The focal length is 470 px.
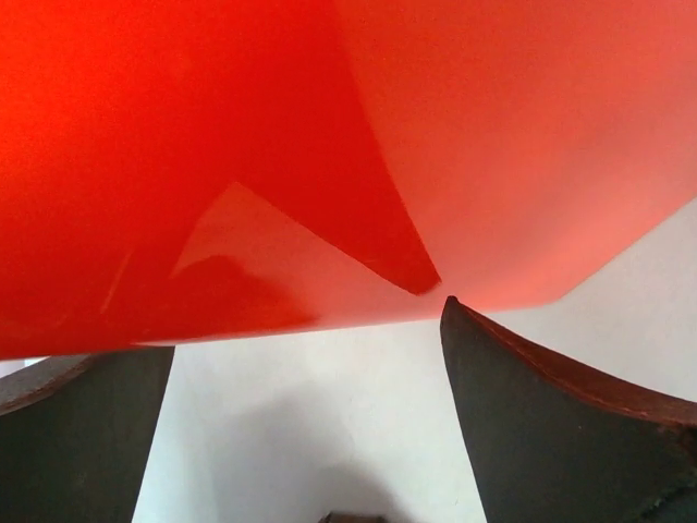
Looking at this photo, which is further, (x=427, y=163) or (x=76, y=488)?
(x=427, y=163)

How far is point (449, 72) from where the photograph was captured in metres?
0.087

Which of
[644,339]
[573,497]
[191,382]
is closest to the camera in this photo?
[573,497]

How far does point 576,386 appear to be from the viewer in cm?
8.8

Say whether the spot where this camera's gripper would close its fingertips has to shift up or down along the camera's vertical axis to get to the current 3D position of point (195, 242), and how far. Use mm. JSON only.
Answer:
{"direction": "up", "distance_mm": 21}

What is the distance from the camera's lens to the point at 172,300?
97 mm

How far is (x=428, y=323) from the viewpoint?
0.353m

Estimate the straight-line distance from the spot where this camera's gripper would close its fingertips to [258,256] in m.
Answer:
0.051

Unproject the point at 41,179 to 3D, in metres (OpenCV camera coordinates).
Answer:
(-0.044, -0.012, 0.063)

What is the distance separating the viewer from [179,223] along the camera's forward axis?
82 mm

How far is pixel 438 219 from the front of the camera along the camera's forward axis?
12.9 centimetres

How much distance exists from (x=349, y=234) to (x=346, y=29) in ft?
0.167

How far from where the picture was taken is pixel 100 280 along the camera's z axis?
8.3 cm

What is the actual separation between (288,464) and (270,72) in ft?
1.325

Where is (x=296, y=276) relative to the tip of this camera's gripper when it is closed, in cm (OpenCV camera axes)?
(0.0, -1.3, -3.4)

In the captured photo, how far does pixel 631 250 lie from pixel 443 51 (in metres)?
0.254

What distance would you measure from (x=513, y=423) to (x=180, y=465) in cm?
49.0

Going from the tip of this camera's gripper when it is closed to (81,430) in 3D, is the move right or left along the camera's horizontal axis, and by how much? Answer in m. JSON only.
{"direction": "left", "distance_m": 0.037}

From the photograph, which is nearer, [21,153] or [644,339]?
[21,153]

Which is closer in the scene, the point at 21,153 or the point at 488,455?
the point at 21,153

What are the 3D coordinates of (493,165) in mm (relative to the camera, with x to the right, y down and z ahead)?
(36, -24, 122)

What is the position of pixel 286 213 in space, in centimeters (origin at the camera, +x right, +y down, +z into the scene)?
(-1.3, -1.0, 9.5)

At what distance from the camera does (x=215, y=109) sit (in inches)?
2.72

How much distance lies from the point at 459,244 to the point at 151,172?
4.00 inches

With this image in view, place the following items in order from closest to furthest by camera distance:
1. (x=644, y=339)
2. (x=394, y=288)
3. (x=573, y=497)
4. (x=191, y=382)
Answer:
(x=573, y=497) → (x=394, y=288) → (x=644, y=339) → (x=191, y=382)

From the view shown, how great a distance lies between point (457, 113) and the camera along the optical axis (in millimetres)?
98
